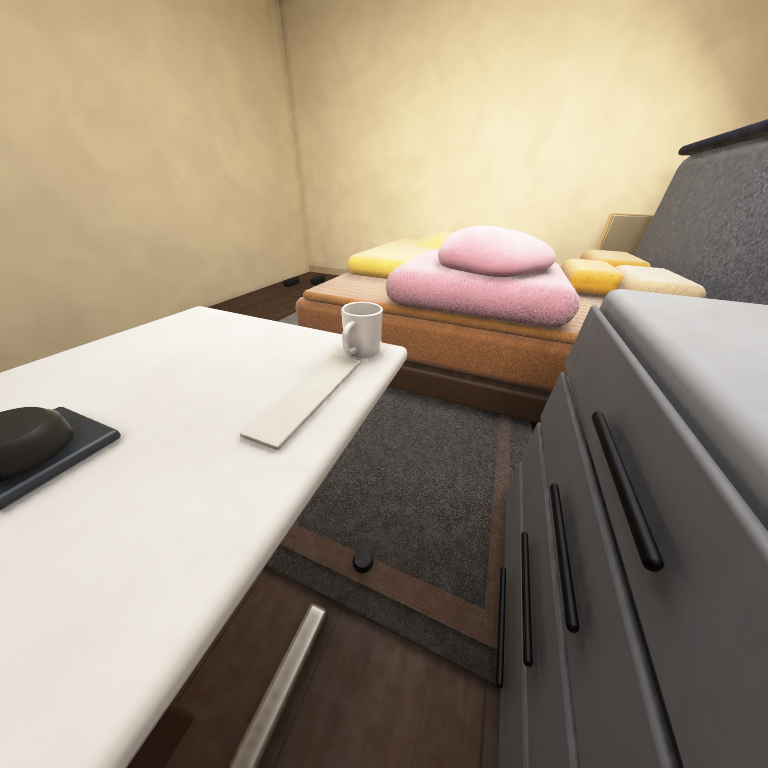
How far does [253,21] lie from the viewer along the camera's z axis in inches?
106.20

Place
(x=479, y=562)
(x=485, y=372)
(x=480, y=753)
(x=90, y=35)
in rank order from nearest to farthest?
(x=480, y=753), (x=479, y=562), (x=485, y=372), (x=90, y=35)

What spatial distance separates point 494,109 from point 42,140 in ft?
11.675

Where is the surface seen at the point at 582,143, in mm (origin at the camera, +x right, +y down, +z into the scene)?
(1885, -2283, 2616)

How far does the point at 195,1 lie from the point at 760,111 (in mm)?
4608

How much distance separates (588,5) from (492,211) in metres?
1.479

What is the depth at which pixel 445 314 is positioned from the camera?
1398 mm

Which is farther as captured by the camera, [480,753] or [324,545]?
[324,545]

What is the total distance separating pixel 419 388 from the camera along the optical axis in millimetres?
1623

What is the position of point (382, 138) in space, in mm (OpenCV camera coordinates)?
(-17, -2821, 3166)

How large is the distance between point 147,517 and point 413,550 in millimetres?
892

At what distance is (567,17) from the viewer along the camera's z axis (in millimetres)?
2284

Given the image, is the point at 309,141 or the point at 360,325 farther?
the point at 309,141

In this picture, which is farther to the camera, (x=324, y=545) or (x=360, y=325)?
(x=324, y=545)

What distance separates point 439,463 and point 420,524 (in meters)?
0.311

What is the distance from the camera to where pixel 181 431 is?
13.97 inches

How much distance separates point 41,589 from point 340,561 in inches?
32.78

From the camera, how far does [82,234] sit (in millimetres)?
1946

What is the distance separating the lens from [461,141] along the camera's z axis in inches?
115.26

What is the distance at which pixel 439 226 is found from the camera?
11.194 ft

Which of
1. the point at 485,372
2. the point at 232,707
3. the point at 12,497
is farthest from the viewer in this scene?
the point at 485,372

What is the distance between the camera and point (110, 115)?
1.939 m

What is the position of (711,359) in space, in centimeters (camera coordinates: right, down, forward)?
(44.7, -3.3, 37.6)
